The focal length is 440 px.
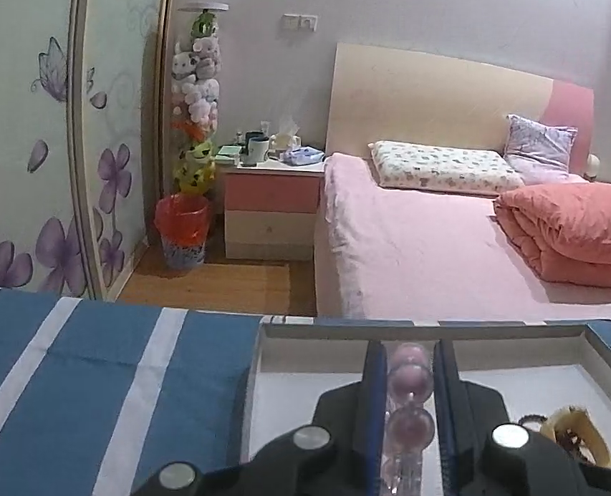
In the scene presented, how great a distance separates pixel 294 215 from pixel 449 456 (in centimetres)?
196.1

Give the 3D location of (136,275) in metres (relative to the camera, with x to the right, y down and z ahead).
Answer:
(-0.801, 0.124, 1.959)

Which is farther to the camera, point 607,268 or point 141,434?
point 607,268

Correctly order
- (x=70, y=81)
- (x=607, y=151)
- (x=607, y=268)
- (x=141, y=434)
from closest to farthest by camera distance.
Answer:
1. (x=141, y=434)
2. (x=607, y=268)
3. (x=70, y=81)
4. (x=607, y=151)

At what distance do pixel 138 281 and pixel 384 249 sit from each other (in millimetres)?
1182

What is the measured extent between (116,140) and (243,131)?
72.6cm

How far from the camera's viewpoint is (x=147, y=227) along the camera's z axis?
85.77 inches

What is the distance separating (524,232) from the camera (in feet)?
4.47

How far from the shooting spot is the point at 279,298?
6.091 ft

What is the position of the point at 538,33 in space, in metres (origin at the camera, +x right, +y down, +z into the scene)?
(1.203, -1.194, 1.944)

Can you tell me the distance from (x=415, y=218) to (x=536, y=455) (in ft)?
4.95

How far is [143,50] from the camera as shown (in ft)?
5.93

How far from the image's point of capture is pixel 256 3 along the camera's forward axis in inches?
76.51

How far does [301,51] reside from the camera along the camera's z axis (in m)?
2.05

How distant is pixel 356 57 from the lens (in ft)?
6.60

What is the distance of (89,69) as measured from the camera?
1333 mm

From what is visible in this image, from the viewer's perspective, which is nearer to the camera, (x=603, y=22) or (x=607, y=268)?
(x=607, y=268)

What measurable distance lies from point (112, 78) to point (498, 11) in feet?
6.19

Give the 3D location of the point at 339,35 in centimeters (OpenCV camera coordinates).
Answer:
(12.8, -105.2, 201.0)

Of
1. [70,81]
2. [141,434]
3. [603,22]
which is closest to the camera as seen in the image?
[141,434]

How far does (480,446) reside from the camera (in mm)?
72

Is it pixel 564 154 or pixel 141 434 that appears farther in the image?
pixel 564 154

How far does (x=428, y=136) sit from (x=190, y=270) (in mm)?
1345
